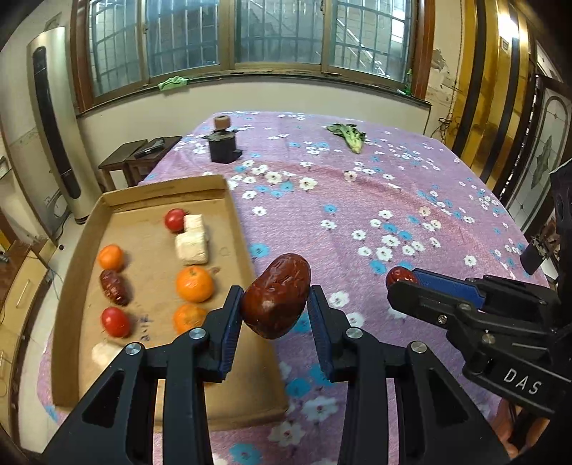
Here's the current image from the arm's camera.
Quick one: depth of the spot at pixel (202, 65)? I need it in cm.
I'd estimate 113.5 centimeters.
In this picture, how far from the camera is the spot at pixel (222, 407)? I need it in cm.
Estimated at 13.3 centimeters.
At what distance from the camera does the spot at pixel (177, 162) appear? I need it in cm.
It's roughly 40.2 centimeters from the lens.
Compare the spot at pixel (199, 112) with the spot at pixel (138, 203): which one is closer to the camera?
The spot at pixel (138, 203), I think.
